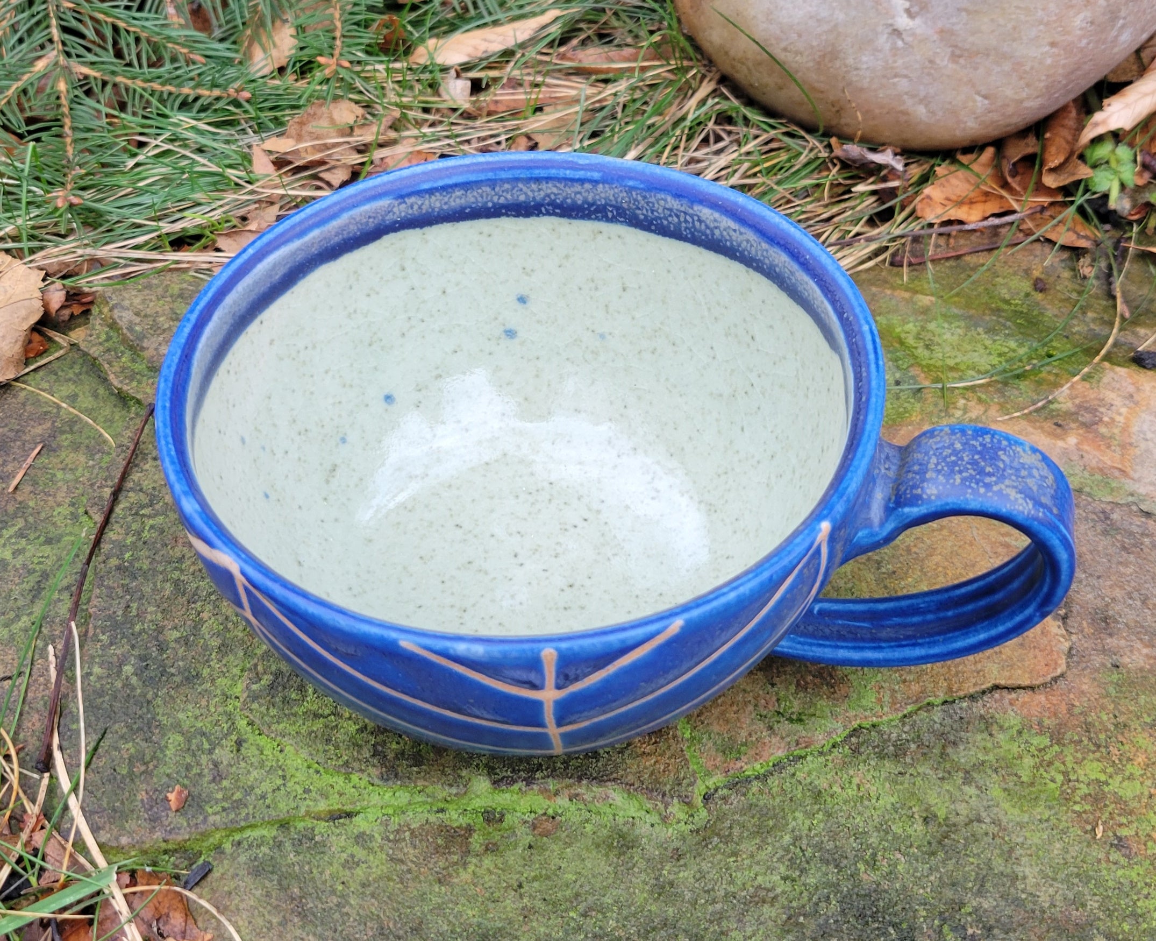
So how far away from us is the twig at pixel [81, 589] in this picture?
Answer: Around 330mm.
